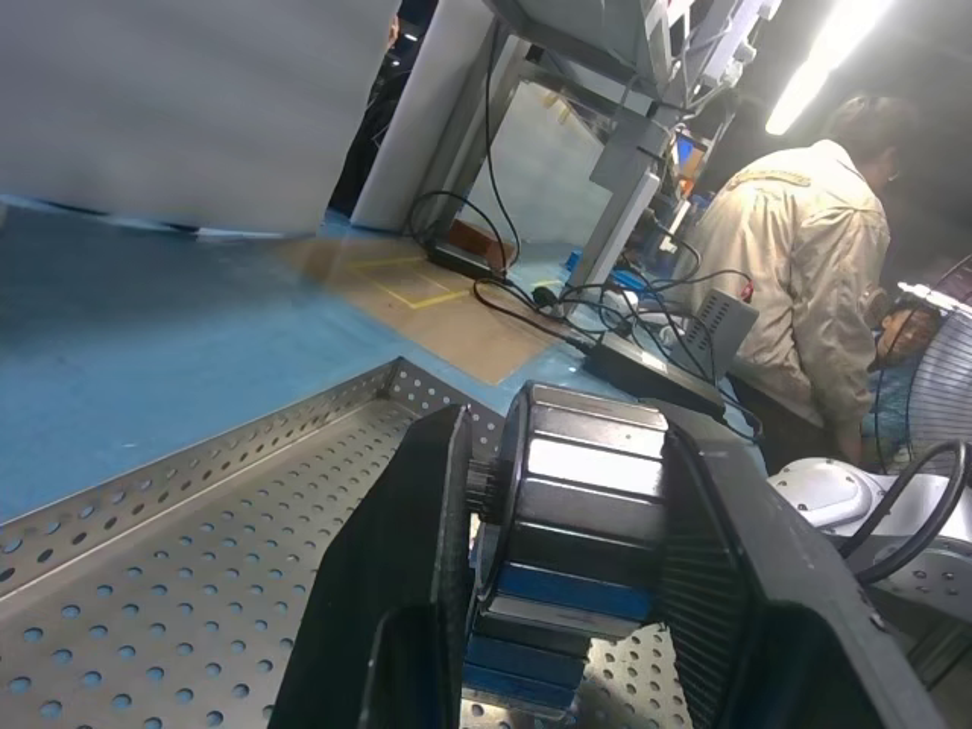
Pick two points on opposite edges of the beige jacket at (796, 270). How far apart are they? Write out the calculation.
Actual span ≈ 69.7 cm
Opposite edges: (768, 155), (836, 426)
Span in the image = sqrt((836 - 768)^2 + (426 - 155)^2) = 279 px
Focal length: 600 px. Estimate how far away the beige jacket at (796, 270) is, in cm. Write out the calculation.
Depth = focal length * actual span / span in the image = 600 * 69.7 / 279 = 149.9 cm
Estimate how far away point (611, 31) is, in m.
0.780
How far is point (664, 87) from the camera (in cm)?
89.8
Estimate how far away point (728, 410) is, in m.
1.047
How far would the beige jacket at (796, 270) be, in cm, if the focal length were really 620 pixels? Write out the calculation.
Depth = focal length * actual span / span in the image = 620 * 69.7 / 279 = 154.9 cm
